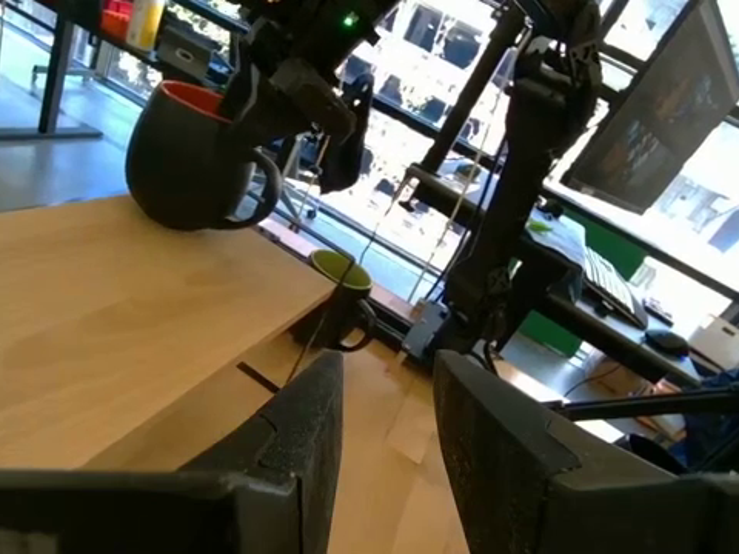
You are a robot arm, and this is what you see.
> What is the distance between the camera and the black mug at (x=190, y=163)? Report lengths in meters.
0.387
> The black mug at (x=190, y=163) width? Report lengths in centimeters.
11.9
